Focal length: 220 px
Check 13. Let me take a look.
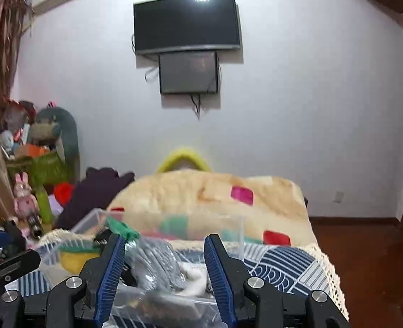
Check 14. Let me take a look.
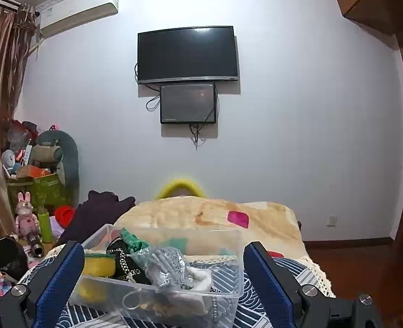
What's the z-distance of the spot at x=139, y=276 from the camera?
10.2 in
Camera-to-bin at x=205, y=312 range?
8.5 in
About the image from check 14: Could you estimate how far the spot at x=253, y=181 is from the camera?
63.9 in
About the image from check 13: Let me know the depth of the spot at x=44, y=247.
13.5 in
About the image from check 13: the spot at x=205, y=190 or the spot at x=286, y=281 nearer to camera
The spot at x=286, y=281
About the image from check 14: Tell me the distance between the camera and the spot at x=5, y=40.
47.7 in
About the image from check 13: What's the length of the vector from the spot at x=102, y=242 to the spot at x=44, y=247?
8.6 in
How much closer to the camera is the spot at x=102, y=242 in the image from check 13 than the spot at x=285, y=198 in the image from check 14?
53.9 in
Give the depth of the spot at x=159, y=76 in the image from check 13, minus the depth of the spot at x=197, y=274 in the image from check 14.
48.7 in
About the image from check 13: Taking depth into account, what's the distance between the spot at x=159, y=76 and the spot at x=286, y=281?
59.7 in
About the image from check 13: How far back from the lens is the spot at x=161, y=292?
7.3 in
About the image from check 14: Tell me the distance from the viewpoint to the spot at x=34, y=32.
60.0 in
